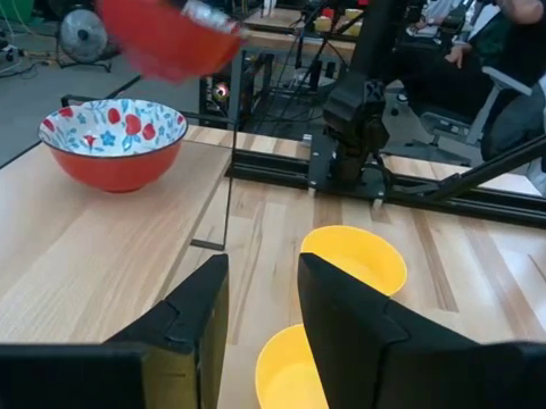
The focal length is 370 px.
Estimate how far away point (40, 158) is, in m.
0.362
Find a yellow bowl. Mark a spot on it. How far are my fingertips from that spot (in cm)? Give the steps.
Where the fingertips would meet: pixel (267, 272), depth ≈ 11.0 cm
Yellow bowl: pixel (356, 250), depth ≈ 46.9 cm
Forward = object depth - fingertip depth = 46.9 - 11.0 = 35.9 cm
Right of the fingertips ≈ 14.7 cm
Down from the fingertips ≈ 3.5 cm
Distance = √(forward² + right² + down²) = √(35.9² + 14.7² + 3.5²) = 39.0 cm
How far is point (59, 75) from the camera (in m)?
3.548
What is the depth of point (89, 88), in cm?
333.6
